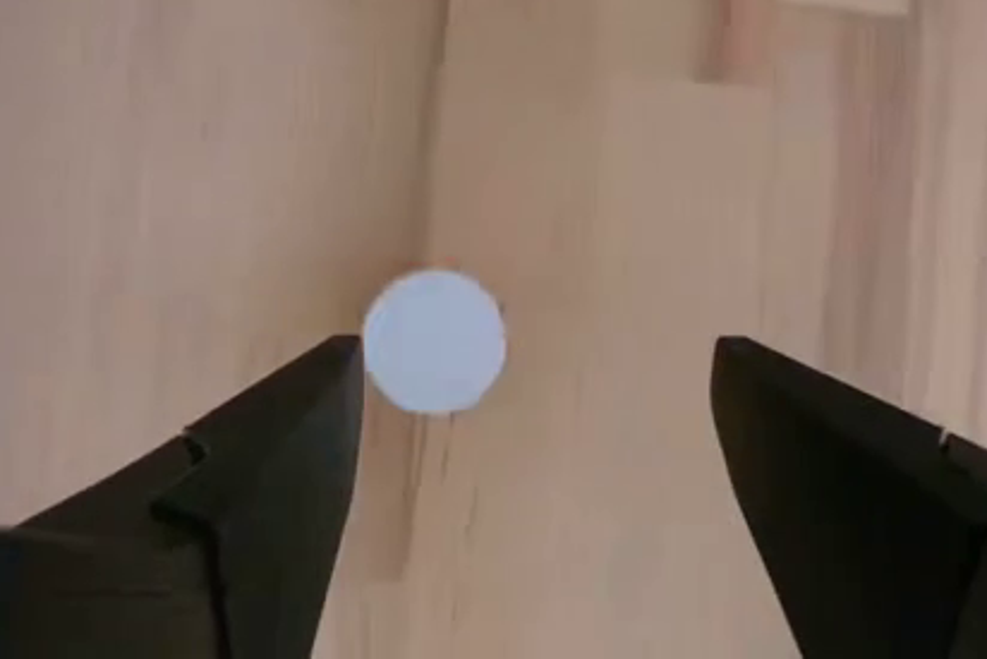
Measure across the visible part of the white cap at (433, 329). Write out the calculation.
Real span ~ 2.6 cm
Edge pixels: (433, 271), (433, 413)
Apparent span = 413 - 271 = 142 px
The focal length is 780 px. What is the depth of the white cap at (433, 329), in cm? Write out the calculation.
Depth = focal length * real span / apparent span = 780 * 2.6 / 142 = 14.3 cm
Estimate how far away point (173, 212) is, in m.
0.196
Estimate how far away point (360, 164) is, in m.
0.202
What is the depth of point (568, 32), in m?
0.211
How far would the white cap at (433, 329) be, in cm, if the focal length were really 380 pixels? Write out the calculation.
Depth = focal length * real span / apparent span = 380 * 2.6 / 142 = 7.0 cm
